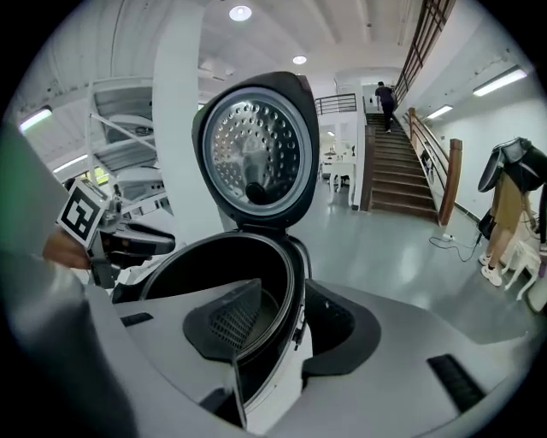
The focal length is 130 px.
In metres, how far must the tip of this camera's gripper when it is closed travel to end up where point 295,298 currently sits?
0.06

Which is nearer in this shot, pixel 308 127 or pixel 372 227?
pixel 308 127

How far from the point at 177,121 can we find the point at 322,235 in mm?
1724

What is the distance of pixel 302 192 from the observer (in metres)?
0.20

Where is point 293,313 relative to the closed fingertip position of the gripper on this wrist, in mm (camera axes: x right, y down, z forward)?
(22, 56, 20)

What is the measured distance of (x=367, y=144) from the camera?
144.3 cm

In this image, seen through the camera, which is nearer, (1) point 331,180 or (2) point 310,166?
(2) point 310,166

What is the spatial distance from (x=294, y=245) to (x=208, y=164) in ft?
0.81

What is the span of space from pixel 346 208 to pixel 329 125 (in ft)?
13.70

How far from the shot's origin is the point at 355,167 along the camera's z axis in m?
1.78

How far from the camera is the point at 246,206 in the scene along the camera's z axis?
27.0 centimetres

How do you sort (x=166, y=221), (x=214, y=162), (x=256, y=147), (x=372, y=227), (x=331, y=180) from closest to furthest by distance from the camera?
(x=256, y=147)
(x=214, y=162)
(x=166, y=221)
(x=372, y=227)
(x=331, y=180)

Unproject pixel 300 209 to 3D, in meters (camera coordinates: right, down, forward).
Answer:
(0.033, -0.015, 0.208)

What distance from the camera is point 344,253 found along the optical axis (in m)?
1.26

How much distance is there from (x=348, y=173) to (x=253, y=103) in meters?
2.26

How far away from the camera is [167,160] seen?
0.53 meters

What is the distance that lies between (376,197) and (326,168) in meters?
2.89

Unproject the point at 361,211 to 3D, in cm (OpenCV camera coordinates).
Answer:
(133.8, -10.5, 192.3)

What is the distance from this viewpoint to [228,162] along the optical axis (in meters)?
0.23

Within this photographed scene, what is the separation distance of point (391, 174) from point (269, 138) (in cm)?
284.2

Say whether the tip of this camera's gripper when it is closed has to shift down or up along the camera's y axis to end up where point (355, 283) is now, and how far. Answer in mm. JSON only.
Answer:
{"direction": "down", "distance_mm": 514}

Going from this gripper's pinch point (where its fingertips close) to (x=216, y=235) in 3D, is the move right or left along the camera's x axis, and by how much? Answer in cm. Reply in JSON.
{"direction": "left", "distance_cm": 13.1}

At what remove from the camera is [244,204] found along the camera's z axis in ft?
0.89

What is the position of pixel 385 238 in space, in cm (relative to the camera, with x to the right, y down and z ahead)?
(131.1, 25.0, 132.2)

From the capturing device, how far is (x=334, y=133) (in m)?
4.31

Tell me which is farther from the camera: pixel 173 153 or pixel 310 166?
pixel 173 153

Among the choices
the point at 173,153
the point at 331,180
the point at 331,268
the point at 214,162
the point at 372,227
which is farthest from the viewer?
the point at 331,180
